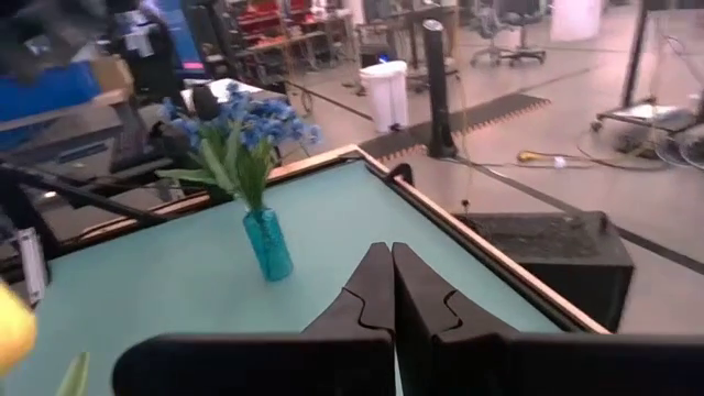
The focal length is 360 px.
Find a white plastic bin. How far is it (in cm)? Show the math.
Pixel: (382, 76)
Edge pixels: (381, 64), (396, 124)
Size in pixels = sqrt((396 - 381)^2 + (124 - 64)^2) = 62 px
Actual size: about 59.1 cm
Depth = focal length * actual size / size in pixels = 360 * 59.1 / 62 = 343.2 cm
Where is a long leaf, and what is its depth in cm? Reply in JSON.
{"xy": [194, 175], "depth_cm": 45.8}
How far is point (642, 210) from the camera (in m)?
1.94
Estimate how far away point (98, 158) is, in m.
1.18
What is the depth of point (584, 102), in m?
3.40
